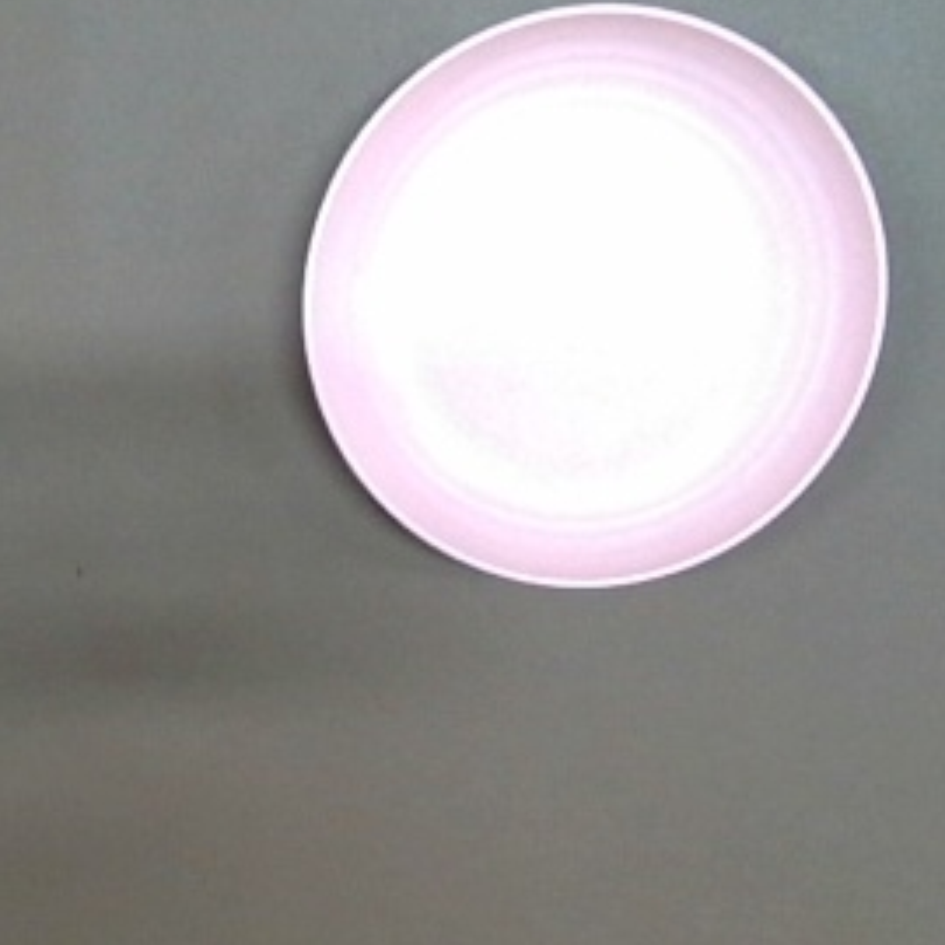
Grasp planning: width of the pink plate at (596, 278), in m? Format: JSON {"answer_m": 0.197}
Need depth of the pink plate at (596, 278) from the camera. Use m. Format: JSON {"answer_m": 0.476}
